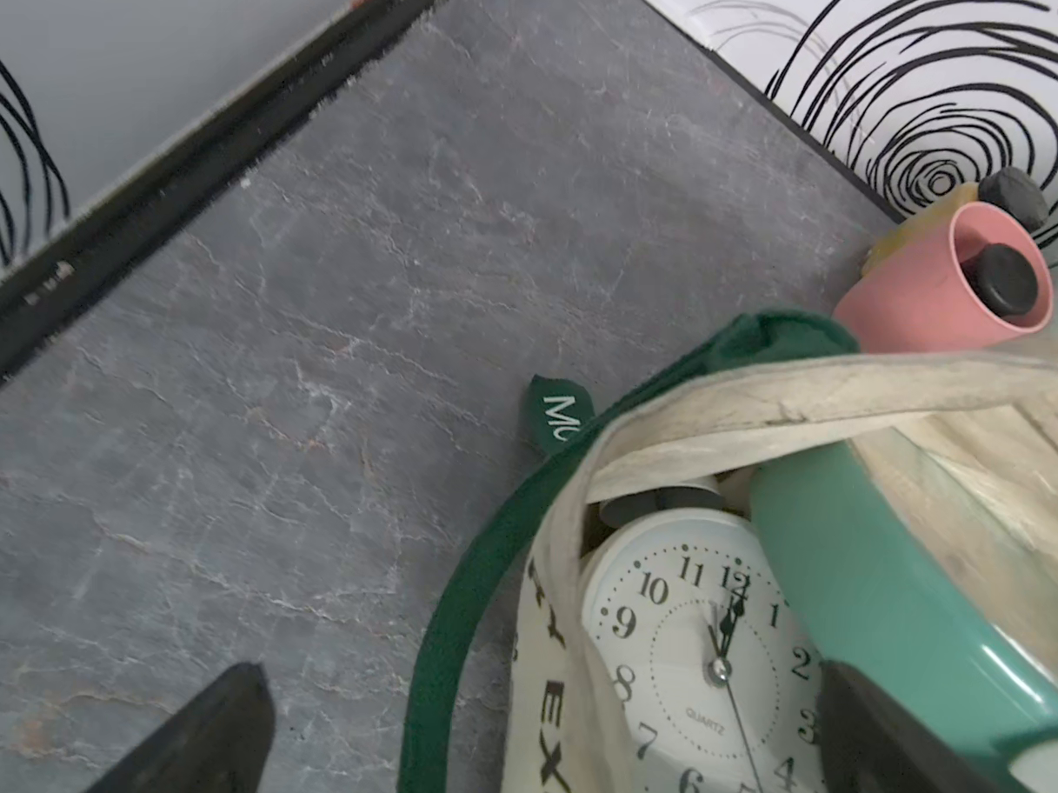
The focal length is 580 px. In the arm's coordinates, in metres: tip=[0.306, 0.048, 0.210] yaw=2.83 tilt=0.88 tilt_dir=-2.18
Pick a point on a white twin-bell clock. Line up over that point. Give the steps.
White twin-bell clock: at (707, 675)
Spot straight below the gripper: (401, 619)
Error right in the image ≈ 0.085 m
Error up in the image ≈ -0.012 m
Image right, in the arm's axes = (cos(yaw), sin(yaw)) = (cos(2.83), sin(2.83)) = (-0.952, 0.307)
Image up, in the arm's axes = (-sin(yaw), cos(yaw)) = (-0.307, -0.952)
Move = error right * image right + error up * image up = 0.085 * (-0.952, 0.307) + (-0.012) * (-0.307, -0.952) = (-0.077, 0.038) m
New position = tip + move = (0.306, 0.048) + (-0.077, 0.038) = (0.229, 0.086) m
Distance to move = sqrt((-0.077)^2 + 0.038^2) = 0.086 m
Lined up before moving (within 0.02 m)? 0.086 >= 0.02, so no
